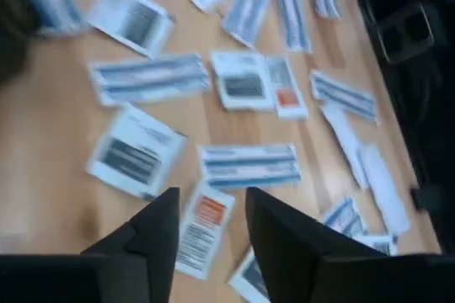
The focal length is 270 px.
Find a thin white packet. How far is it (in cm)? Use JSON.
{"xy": [211, 204], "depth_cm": 19.8}
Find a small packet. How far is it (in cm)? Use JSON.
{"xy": [140, 147], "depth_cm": 18.9}
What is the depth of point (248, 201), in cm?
10.1
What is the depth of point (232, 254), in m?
0.195
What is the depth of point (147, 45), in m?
0.212
